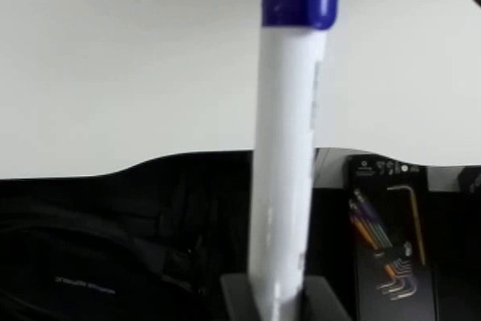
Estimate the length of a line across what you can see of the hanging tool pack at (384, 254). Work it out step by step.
Physical size: about 8.6 cm
Edge pixels: (355, 257), (425, 252)
Size in pixels = sqrt((425 - 355)^2 + (257 - 252)^2) = 70 px
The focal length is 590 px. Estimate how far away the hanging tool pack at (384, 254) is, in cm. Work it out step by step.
Depth = focal length * physical size / size in pixels = 590 * 8.6 / 70 = 72.5 cm
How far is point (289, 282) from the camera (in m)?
0.154
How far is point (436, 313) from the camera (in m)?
0.700
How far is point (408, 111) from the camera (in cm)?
39.8
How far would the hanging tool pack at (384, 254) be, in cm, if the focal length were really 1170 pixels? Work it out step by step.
Depth = focal length * physical size / size in pixels = 1170 * 8.6 / 70 = 143.7 cm
